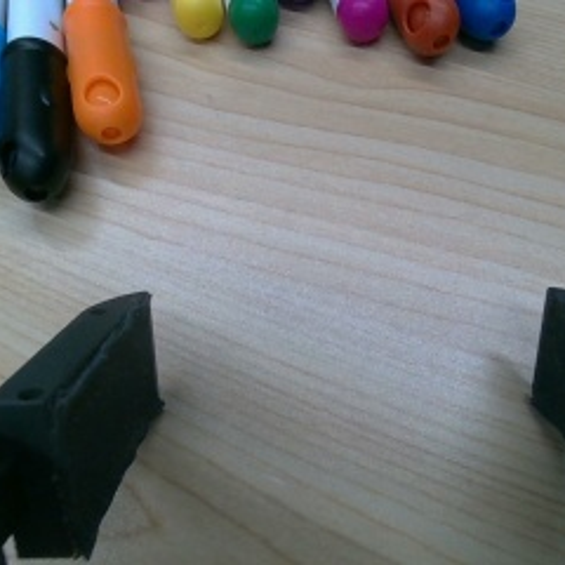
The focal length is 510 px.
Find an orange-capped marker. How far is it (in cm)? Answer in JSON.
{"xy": [107, 107], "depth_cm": 12.4}
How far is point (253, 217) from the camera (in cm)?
12.4
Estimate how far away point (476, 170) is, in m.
0.13
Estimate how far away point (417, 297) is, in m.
0.11
